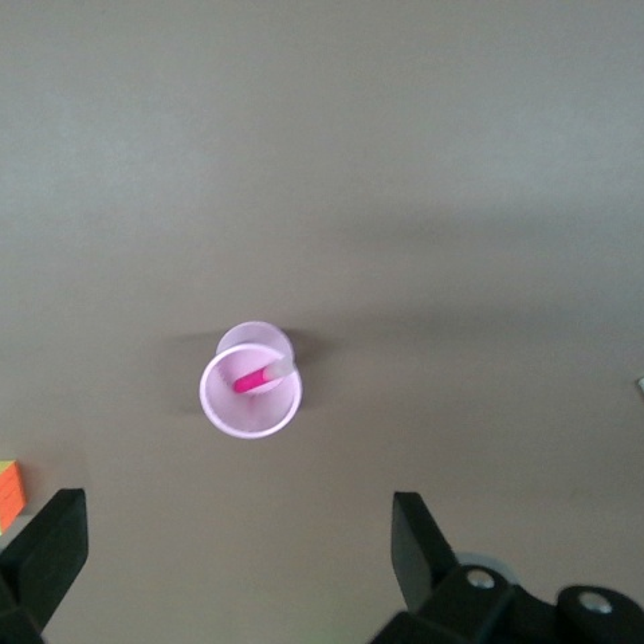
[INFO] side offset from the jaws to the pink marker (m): right by 0.015
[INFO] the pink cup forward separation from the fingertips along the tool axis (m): 0.349
